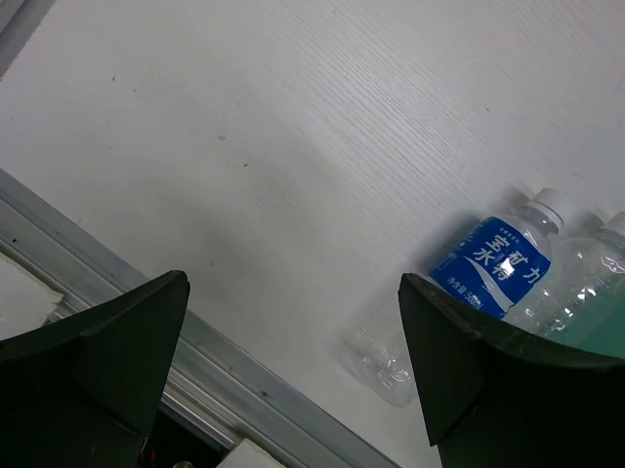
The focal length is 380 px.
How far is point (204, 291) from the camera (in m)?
0.331
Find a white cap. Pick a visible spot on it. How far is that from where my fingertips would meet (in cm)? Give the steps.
Where the fingertips would meet: pixel (291, 280), depth ≈ 14.9 cm
White cap: pixel (550, 202), depth ≈ 28.5 cm
Ahead = object depth − fingertip depth = 28.5 − 14.9 = 13.6 cm
Right of the fingertips ≈ 19.0 cm
Down from the fingertips ≈ -4.3 cm
Distance = √(ahead² + right² + down²) = √(13.6² + 19.0² + (-4.3)²) = 23.8 cm
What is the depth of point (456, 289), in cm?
28.2
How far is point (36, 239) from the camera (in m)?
0.318
